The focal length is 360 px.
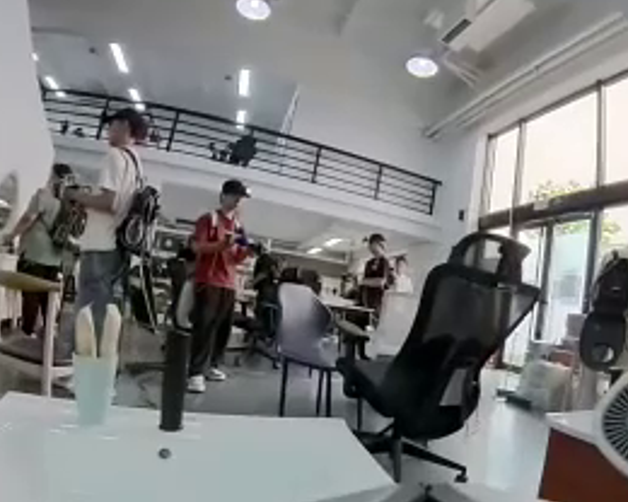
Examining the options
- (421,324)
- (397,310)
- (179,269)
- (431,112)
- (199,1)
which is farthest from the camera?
(431,112)

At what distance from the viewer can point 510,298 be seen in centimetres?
111.2

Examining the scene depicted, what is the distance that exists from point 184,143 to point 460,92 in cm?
524.3

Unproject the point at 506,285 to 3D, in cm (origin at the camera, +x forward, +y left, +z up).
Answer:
(105.2, -61.0, -10.2)

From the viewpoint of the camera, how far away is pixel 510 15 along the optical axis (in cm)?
449.9

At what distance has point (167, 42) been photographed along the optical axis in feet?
19.952

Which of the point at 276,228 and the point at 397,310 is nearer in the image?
the point at 397,310

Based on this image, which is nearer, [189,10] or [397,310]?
[397,310]

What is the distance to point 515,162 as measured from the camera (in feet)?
18.680

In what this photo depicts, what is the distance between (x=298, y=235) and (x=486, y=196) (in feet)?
12.181

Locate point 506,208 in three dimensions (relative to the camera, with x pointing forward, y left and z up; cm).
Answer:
(570.4, -324.4, 82.4)

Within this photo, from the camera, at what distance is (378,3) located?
217.67 inches

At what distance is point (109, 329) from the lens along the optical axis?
62.9cm

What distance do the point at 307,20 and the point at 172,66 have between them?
2.471 m

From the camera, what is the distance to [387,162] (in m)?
7.350

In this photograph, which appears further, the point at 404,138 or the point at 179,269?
the point at 404,138

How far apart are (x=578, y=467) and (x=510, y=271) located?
0.661 metres

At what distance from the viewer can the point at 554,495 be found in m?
0.764

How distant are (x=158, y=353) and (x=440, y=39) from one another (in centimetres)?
547.2

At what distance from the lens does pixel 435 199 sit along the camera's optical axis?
24.582 feet

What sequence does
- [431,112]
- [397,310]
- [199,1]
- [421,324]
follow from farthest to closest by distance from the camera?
[431,112] → [199,1] → [397,310] → [421,324]

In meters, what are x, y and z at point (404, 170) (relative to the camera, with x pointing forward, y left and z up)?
(7.381, -1.803, 1.711)

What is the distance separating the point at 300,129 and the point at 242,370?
4.943 meters
